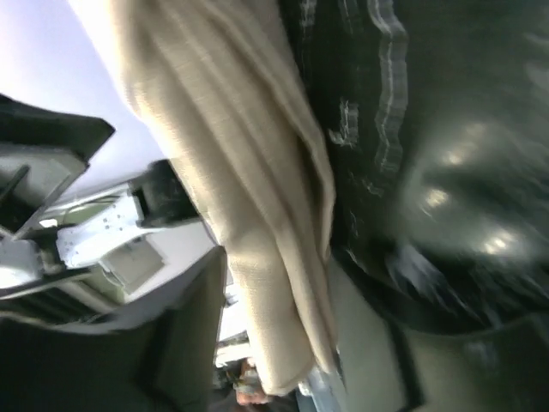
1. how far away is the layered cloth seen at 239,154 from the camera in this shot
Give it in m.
0.120
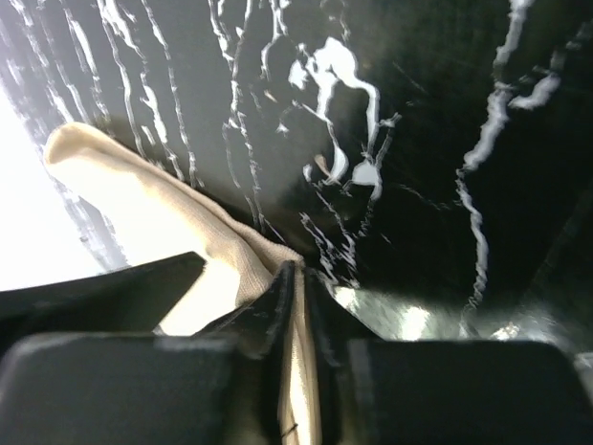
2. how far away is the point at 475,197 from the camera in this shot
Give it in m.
0.085
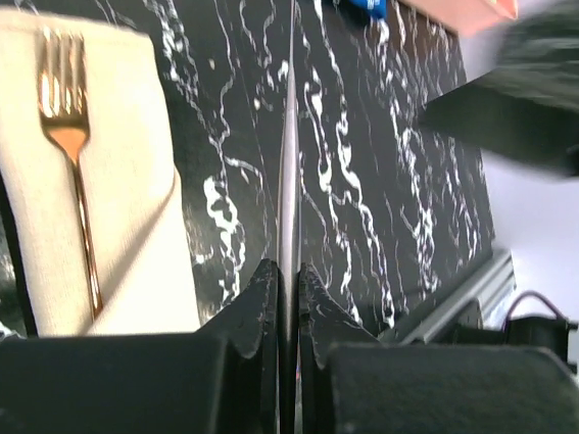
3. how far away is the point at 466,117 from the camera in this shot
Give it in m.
0.186
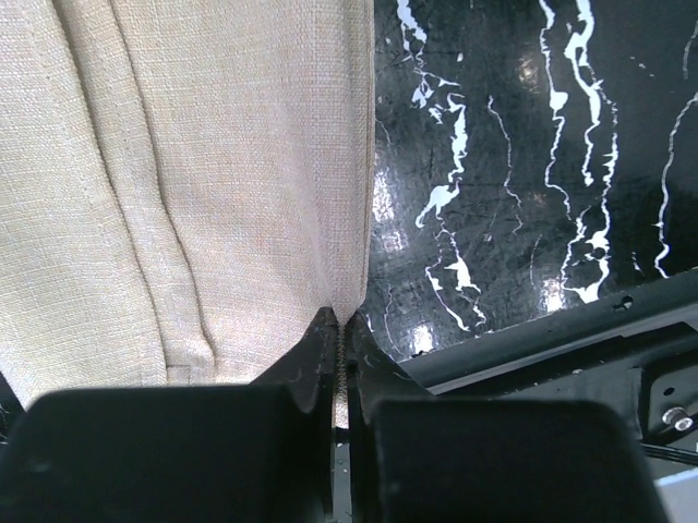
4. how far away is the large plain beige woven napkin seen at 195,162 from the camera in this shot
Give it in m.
0.145
